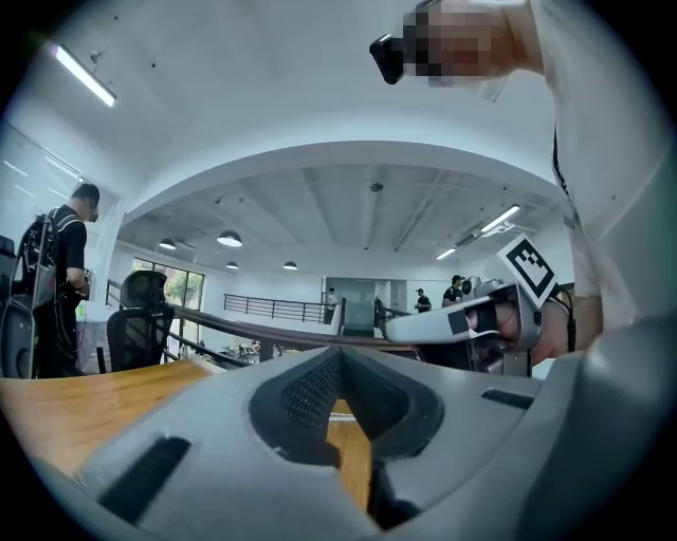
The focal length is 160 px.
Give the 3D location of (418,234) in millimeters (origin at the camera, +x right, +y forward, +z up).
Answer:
(2675, 4940, 1203)

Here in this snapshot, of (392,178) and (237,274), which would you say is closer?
(392,178)

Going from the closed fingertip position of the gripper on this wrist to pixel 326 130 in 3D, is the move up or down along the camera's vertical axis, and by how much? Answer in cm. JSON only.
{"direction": "up", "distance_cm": 103.3}

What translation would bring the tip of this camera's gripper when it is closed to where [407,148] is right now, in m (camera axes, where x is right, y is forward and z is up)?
(0.447, 0.738, 0.853)

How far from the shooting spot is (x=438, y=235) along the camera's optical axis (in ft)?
15.750

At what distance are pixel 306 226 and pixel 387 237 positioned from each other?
2965 mm

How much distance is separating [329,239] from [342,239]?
51.0 centimetres

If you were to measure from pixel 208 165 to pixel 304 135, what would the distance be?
0.920 metres

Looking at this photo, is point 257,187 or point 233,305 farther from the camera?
point 233,305

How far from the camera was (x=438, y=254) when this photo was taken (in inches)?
236.66

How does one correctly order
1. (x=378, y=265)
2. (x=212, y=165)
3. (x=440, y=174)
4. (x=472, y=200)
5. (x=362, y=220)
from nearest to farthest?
1. (x=212, y=165)
2. (x=440, y=174)
3. (x=472, y=200)
4. (x=362, y=220)
5. (x=378, y=265)

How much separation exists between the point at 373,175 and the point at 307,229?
10.480 ft

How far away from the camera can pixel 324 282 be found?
6690 millimetres

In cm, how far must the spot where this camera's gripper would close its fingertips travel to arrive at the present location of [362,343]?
63.9

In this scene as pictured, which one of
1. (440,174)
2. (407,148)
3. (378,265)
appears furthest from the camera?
(378,265)

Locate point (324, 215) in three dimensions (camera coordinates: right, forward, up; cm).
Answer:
(-41.8, 458.0, 163.6)

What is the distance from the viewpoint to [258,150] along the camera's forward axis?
0.957 metres

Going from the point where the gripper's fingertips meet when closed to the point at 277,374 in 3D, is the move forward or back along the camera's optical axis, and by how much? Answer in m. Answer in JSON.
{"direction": "back", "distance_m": 0.045}

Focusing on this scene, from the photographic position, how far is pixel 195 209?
3670mm

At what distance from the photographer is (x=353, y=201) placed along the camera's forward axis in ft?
12.635

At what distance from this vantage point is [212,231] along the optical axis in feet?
16.461

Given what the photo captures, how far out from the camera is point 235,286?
22.751 feet

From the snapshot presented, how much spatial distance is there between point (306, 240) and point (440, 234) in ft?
16.487

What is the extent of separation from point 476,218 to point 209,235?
873.4cm

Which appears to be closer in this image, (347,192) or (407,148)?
(407,148)

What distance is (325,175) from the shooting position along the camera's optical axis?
10.019ft

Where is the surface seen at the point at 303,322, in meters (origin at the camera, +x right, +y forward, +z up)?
(-1.517, 6.594, -2.287)
